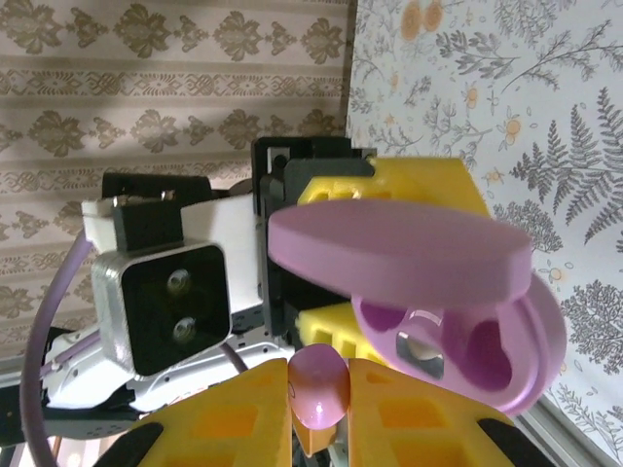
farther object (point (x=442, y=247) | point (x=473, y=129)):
point (x=473, y=129)
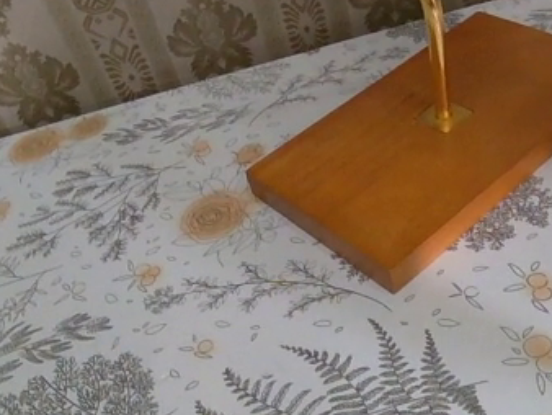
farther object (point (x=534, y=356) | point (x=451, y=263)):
point (x=451, y=263)
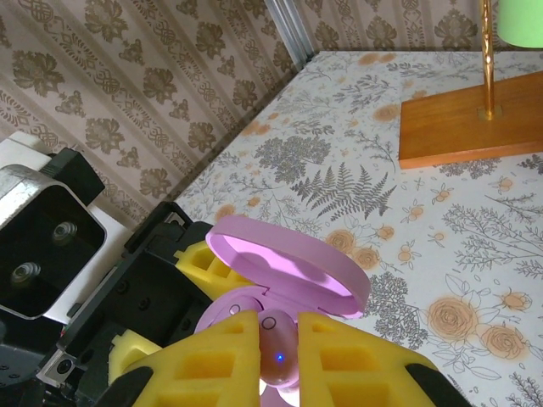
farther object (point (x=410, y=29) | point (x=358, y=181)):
point (x=410, y=29)
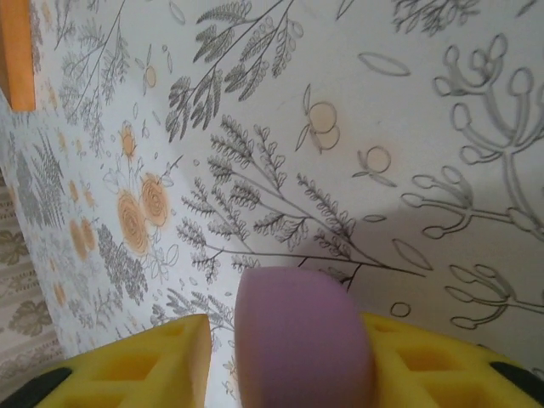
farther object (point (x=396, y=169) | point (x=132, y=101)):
point (x=132, y=101)
